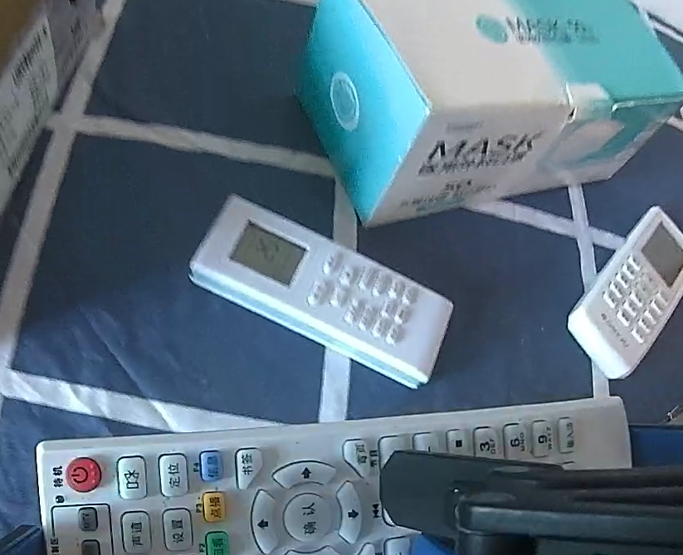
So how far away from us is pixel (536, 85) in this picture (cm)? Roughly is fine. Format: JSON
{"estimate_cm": 28}
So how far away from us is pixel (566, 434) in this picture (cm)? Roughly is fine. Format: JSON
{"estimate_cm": 17}
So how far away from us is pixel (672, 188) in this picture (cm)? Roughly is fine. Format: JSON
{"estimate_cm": 44}
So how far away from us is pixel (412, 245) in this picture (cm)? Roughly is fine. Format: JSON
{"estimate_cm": 34}
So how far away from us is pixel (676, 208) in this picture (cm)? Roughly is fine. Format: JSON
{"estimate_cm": 43}
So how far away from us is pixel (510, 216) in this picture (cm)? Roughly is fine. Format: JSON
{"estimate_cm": 37}
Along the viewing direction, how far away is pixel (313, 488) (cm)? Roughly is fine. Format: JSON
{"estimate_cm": 14}
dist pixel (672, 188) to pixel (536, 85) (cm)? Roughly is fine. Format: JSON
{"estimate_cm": 23}
